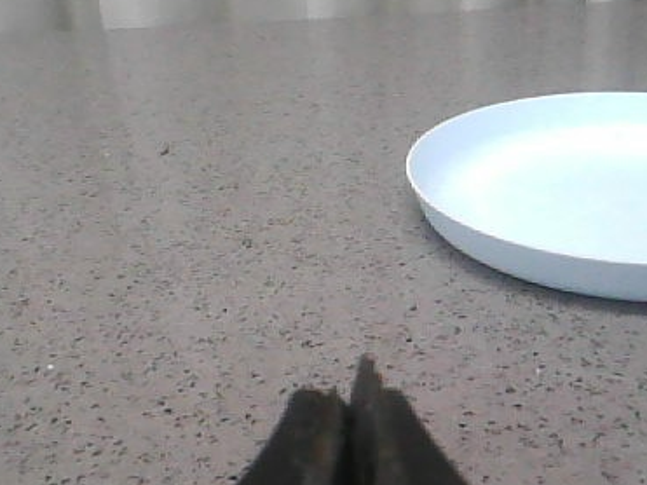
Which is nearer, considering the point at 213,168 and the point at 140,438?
the point at 140,438

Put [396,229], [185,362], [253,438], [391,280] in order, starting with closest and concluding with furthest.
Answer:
[253,438] < [185,362] < [391,280] < [396,229]

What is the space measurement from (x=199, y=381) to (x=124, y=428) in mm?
27

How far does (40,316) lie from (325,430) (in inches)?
8.63

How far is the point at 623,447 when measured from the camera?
221 mm

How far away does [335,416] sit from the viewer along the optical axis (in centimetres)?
11.0

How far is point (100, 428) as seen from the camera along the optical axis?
9.55 inches

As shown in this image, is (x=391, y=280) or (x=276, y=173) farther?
(x=276, y=173)

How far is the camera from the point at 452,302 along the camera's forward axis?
0.29m

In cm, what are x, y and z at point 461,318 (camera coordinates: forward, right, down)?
(28.3, 4.6, 2.5)

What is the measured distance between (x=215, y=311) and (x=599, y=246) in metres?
0.15

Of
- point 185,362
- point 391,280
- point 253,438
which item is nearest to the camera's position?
point 253,438

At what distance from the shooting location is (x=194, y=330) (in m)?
0.29

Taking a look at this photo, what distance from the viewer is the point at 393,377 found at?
0.27 meters

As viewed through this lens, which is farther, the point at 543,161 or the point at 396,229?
the point at 543,161

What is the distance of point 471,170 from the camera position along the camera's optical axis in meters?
0.39

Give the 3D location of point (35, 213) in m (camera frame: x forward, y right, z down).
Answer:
(0.384, -0.127, -0.013)

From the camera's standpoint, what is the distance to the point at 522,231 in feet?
1.10

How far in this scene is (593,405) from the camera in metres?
0.24

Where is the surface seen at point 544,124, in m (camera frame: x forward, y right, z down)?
(0.424, 0.110, -0.059)

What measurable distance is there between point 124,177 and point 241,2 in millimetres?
376

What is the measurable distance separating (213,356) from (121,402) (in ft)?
0.11

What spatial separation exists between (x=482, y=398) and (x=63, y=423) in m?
0.12
